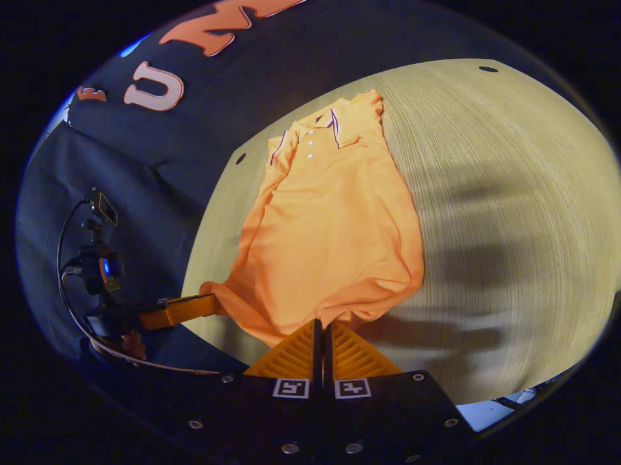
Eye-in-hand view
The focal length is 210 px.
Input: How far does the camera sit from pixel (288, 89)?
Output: Depth: 50.2 centimeters.
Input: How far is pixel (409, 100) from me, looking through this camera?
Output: It's roughly 27.3 centimeters from the lens.
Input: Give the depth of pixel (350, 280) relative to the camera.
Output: About 19.8 centimeters from the camera.
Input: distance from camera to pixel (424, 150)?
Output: 21.4 centimeters from the camera.
